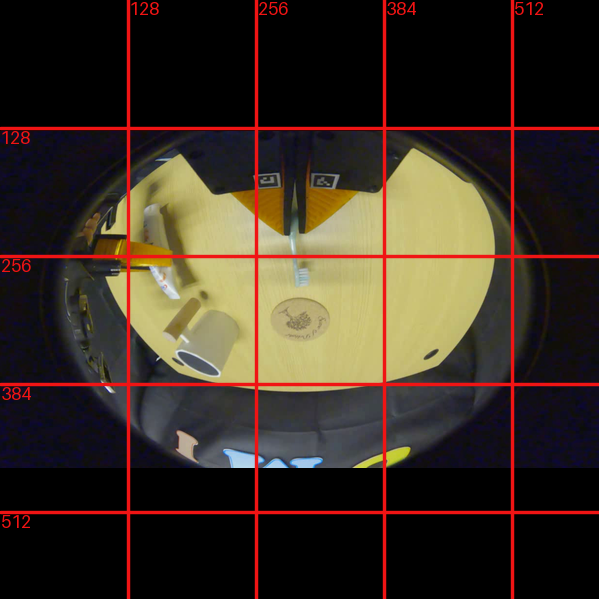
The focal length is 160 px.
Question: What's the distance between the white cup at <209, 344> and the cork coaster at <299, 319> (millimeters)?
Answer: approximately 142 millimetres

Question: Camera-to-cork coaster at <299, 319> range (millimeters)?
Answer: approximately 236 millimetres

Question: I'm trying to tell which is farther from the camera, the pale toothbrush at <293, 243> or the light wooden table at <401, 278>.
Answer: the light wooden table

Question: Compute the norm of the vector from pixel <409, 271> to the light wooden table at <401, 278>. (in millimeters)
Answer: approximately 17 millimetres

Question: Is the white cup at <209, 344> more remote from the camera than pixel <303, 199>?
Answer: yes

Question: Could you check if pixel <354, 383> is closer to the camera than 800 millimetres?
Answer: yes

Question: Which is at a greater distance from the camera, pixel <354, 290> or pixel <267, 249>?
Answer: pixel <354, 290>

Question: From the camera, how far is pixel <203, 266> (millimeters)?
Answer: approximately 191 millimetres

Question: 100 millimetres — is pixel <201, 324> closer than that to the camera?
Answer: no

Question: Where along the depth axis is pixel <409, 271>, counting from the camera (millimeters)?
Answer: approximately 184 millimetres

